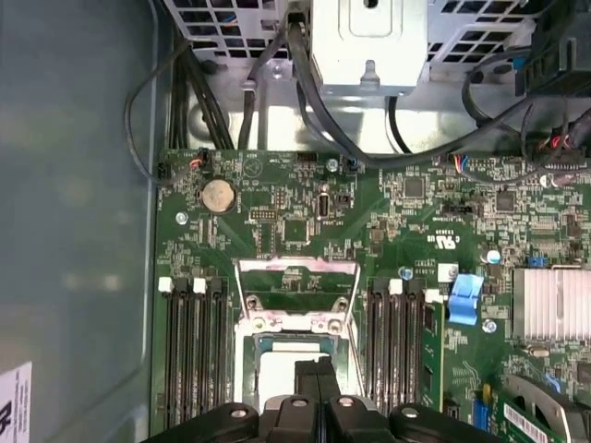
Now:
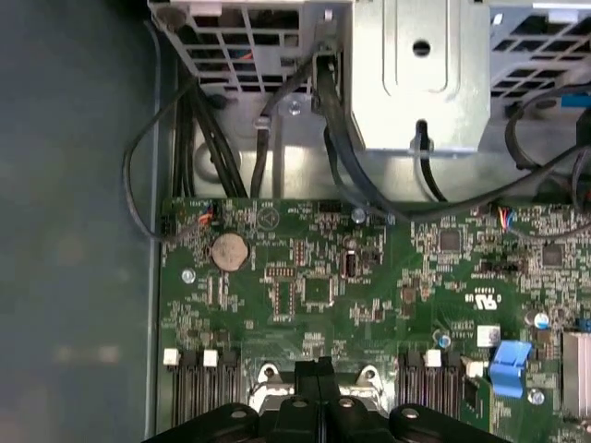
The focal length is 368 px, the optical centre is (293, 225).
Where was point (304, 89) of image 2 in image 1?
[285, 55]
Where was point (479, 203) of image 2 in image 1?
[439, 153]
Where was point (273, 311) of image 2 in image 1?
[256, 249]
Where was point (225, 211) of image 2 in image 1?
[215, 162]
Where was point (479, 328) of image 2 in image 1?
[440, 265]
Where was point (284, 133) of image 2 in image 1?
[268, 95]
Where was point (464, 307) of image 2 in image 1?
[427, 247]
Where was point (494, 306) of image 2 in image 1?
[453, 246]
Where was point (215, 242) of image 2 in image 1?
[205, 187]
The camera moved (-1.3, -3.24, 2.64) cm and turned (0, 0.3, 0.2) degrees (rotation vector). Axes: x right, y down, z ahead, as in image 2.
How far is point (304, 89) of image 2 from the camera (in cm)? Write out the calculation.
In image 1: (285, 55)
Lens distortion: small
With the camera's turn undone = (285, 55) rotated by (0, -0.3, -0.2) degrees = (282, 55)
Disparity in y = 55 - 89 = -34 px
Pixels from centre = 55 - 225 = -170 px
Depth = (focal length * move down - pixels from centre * move ahead) / disparity = (368 * (-3.24) - (-170) * 2.64) / (-34) = (-1192.32 - (-448.8)) / (-34) = -743.52 / (-34) = 21.9 cm
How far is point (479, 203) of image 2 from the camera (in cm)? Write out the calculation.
In image 1: (439, 153)
Lens distortion: small
With the camera's turn undone = (439, 153) rotated by (0, -0.3, -0.2) degrees = (437, 153)
Disparity in y = 153 - 203 = -50 px
Pixels from centre = 153 - 225 = -72 px
Depth = (focal length * move down - pixels from centre * move ahead) / disparity = (368 * (-3.24) - (-72) * 2.64) / (-50) = (-1192.32 - (-190.08)) / (-50) = -1002.24 / (-50) = 20.0 cm
